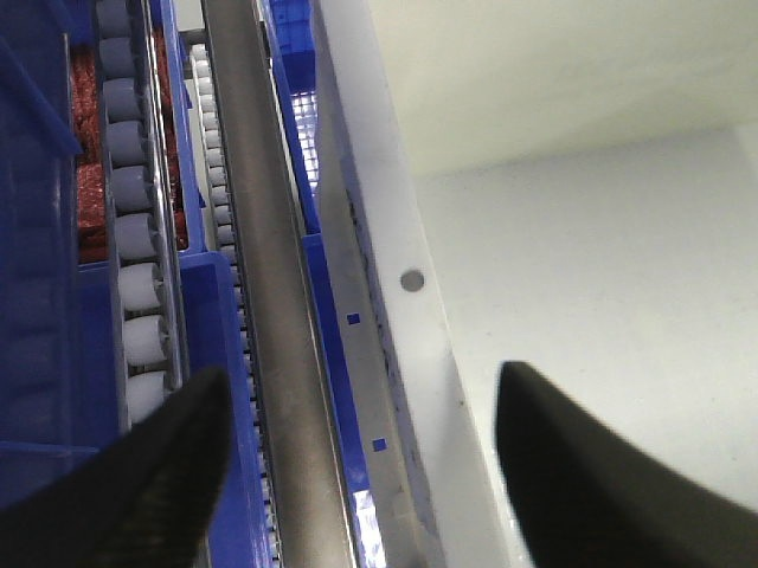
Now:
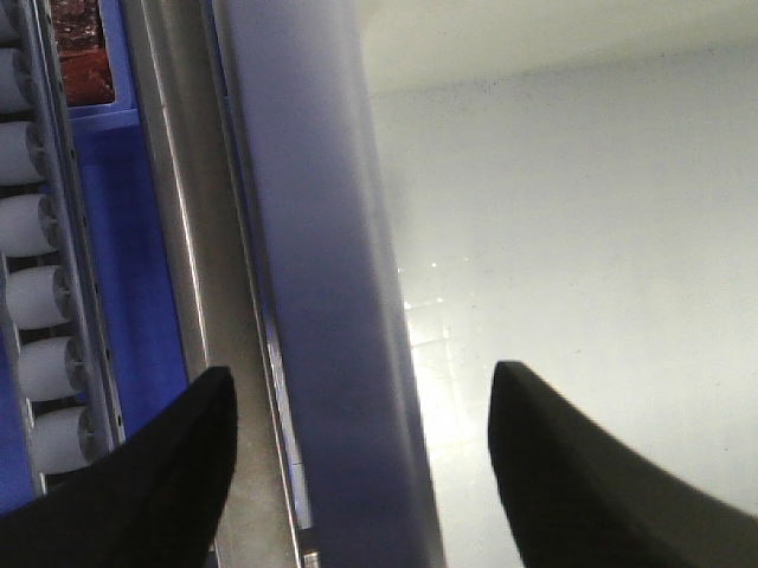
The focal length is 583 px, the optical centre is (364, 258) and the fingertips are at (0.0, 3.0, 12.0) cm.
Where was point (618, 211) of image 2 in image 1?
[598, 257]
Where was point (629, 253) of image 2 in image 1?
[613, 290]
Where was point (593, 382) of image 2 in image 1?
[599, 397]
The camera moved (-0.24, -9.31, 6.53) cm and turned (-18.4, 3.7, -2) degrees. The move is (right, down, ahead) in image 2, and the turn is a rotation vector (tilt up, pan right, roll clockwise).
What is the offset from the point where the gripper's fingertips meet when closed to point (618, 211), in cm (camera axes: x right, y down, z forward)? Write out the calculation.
In image 1: (598, 257)
Lens distortion: small
Without the rotation = (598, 257) rotated by (18.4, -3.7, 2) degrees = (569, 73)
Parallax in y = 73 - 211 = -138 px
Pixels from centre = 73 - 258 = -185 px
Depth = (focal length * move down - pixels from centre * move ahead) / parallax = (583 * (-9.31) - (-185) * 6.53) / (-138) = (-5427.73 - (-1208.05)) / (-138) = -4219.68 / (-138) = 30.6 cm
Right of the camera = (x - centre x) * depth / focal length = (618 - 364) * 30.6 / 583 = 13.3 cm
Down from the camera = (y - centre y) * depth / focal length = (211 - 258) * 30.6 / 583 = -2.5 cm
Offset = (right, down, depth) - fingertips = (13.3, -2.5, 30.6) - (0.0, 3.0, 12.0) = (13.3, -5.5, 18.6) cm
Between the fingers? no
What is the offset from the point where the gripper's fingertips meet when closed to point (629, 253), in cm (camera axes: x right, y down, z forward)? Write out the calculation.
In image 1: (613, 290)
Lens distortion: small
Without the rotation = (613, 290) rotated by (18.4, -3.7, 2) degrees = (579, 109)
Parallax in y = 109 - 253 = -144 px
Pixels from centre = 109 - 258 = -149 px
Depth = (focal length * move down - pixels from centre * move ahead) / parallax = (583 * (-9.31) - (-149) * 6.53) / (-144) = (-5427.73 - (-972.97)) / (-144) = -4454.76 / (-144) = 30.9 cm
Right of the camera = (x - centre x) * depth / focal length = (629 - 364) * 30.9 / 583 = 14.0 cm
Down from the camera = (y - centre y) * depth / focal length = (253 - 258) * 30.9 / 583 = -0.3 cm
Offset = (right, down, depth) - fingertips = (14.0, -0.3, 30.9) - (0.0, 3.0, 12.0) = (14.0, -3.3, 18.9) cm
Between the fingers? no
